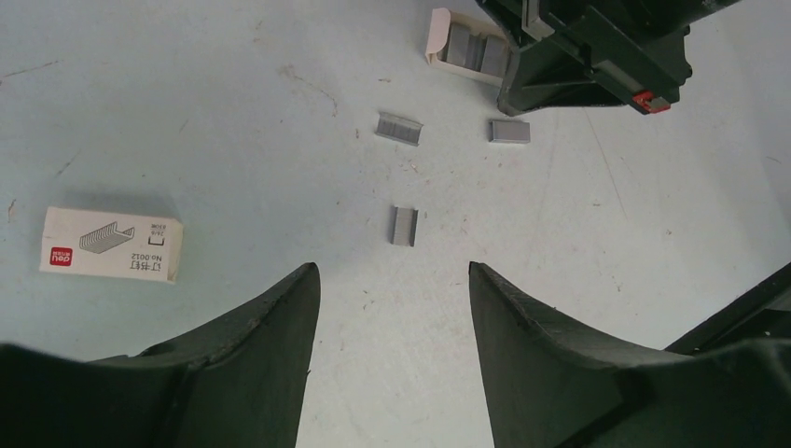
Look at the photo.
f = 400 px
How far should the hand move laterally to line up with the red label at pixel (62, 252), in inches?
left by 6.0

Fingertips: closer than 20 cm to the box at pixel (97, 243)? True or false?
true

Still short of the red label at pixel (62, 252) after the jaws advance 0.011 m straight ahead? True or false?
true

